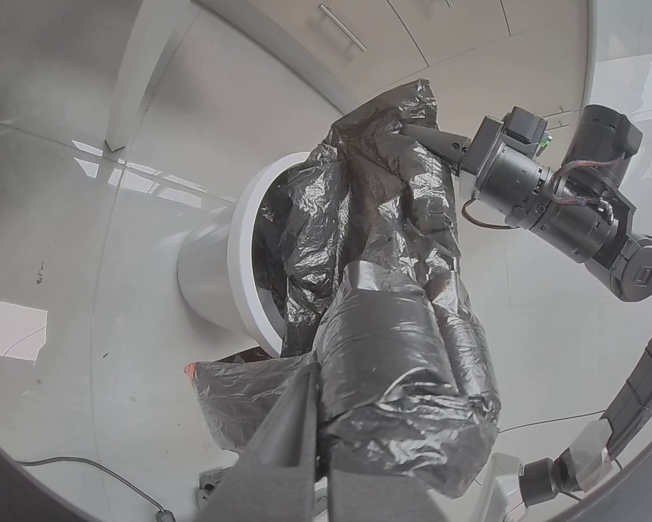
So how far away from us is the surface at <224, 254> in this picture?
Close to 22.7 cm.
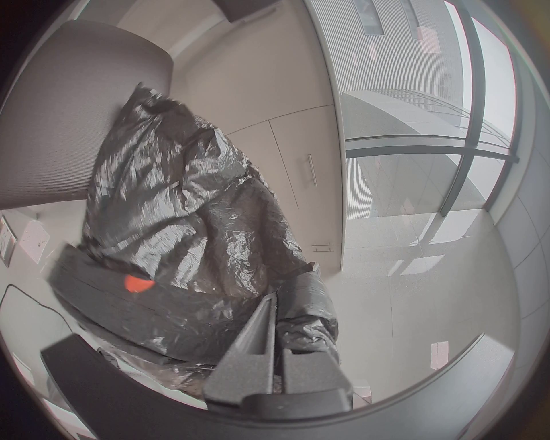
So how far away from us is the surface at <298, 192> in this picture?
Close to 66.9 cm.
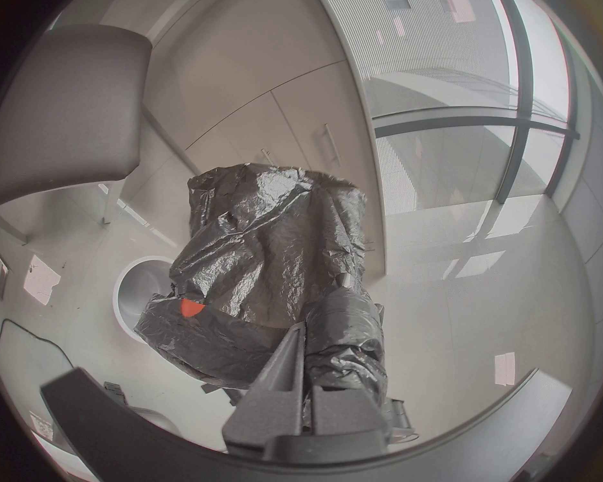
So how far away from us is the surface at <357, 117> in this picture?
Close to 39.4 cm.
